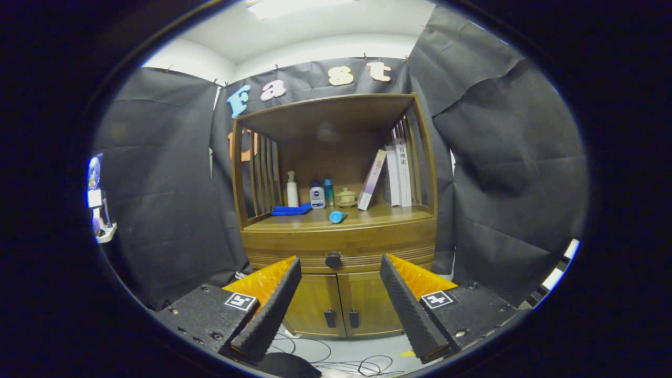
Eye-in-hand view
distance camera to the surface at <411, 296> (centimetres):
7.2
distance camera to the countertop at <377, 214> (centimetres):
49.5
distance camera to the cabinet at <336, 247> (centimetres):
40.1
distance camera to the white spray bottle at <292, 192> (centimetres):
71.8
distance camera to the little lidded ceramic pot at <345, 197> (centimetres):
67.3
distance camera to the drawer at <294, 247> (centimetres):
40.8
